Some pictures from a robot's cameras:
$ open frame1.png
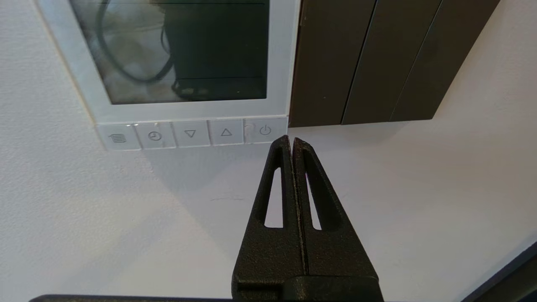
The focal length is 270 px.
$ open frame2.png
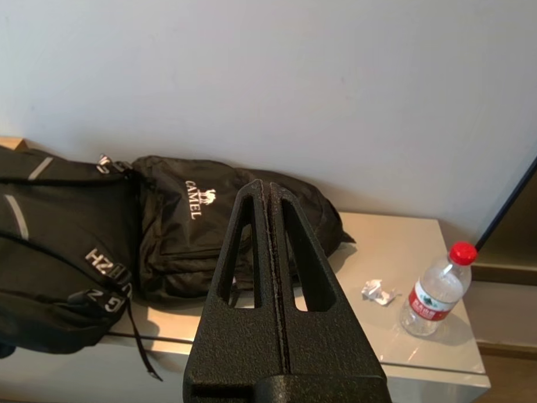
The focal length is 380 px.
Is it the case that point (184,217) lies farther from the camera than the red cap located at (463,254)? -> yes
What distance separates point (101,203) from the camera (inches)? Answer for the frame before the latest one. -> around 6.5 inches
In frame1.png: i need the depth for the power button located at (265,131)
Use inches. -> around 4.9 inches
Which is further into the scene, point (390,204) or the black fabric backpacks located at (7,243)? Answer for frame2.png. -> point (390,204)
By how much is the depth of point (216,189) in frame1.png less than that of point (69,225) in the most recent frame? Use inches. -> 15.8 inches
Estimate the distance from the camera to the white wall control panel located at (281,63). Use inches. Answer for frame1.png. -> around 4.0 inches
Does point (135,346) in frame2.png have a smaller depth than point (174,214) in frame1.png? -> no
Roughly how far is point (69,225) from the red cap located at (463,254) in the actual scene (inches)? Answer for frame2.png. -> around 23.3 inches
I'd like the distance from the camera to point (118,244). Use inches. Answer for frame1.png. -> around 7.7 inches
